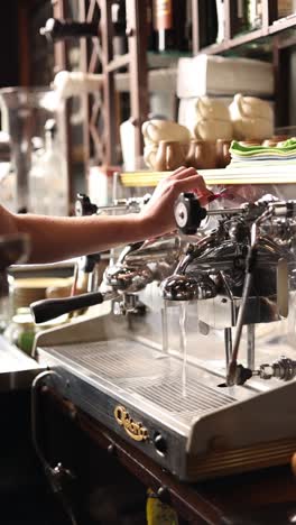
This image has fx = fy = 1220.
What length does the steam wand have?
(A) 0.5 m
(B) 0.3 m
B
From the machine drip tray at pixel [146, 377], how far is the machine lever at pixel [63, 305]?
(A) 0.2 m
(B) 0.1 m
A
How far does the camera sit from the steam wand?
(A) 7.4 m
(B) 14.8 m
(C) 3.7 m
(D) 1.9 m
D
Across, is the steam wand bigger than 0.03 m?
(A) Yes
(B) No
B
What's the camera's distance to the machine drip tray?
(A) 7.2 m
(B) 2.2 m
(C) 1.2 m
(D) 4.0 m
B
distance camera the machine lever at pixel [63, 305]
(A) 5.6 m
(B) 2.2 m
(C) 1.4 m
(D) 3.5 m
B
